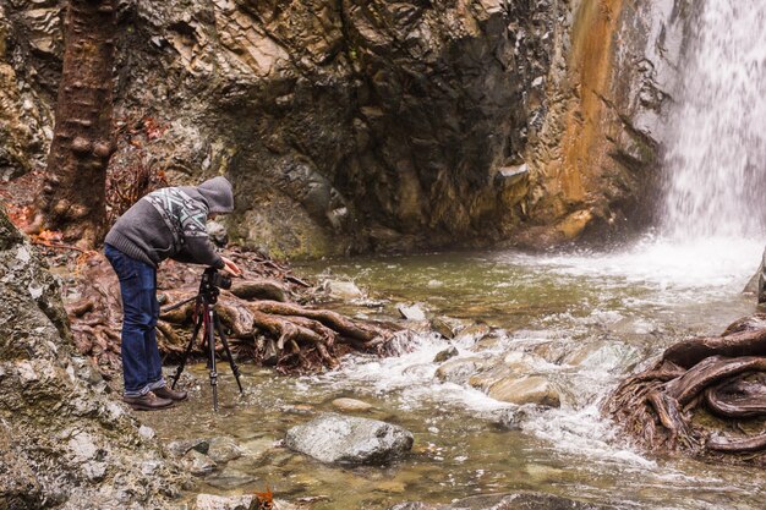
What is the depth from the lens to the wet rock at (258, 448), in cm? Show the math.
Opposite edges: (240, 452), (278, 443)
Real size across the line of sight ≈ 26.8 cm
Size in pixels = √((278 − 240)² + (452 − 443)²) = 39 px
Focal length ≈ 770 px
Distance from the camera = focal length × real size ÷ size in pixels = 770 × 26.8 ÷ 39 = 529.1 cm
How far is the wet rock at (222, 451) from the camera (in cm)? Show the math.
Opposite edges: (206, 452), (241, 452)
Real size across the line of sight ≈ 23.3 cm
Size in pixels = 241 − 206 = 35 px
Distance from the camera = focal length × real size ÷ size in pixels = 770 × 23.3 ÷ 35 = 512.6 cm
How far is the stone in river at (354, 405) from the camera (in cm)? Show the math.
Opposite edges: (332, 403), (372, 406)
Real size across the line of sight ≈ 34.8 cm
Size in pixels = √((372 − 332)² + (406 − 403)²) = 40 px
Distance from the camera = focal length × real size ÷ size in pixels = 770 × 34.8 ÷ 40 = 669.9 cm
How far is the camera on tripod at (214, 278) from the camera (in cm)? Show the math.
Opposite edges: (202, 273), (231, 285)
Real size across the line of sight ≈ 26.9 cm
Size in pixels = √((231 − 202)² + (285 − 273)²) = 31 px
Distance from the camera = focal length × real size ÷ size in pixels = 770 × 26.9 ÷ 31 = 668.2 cm
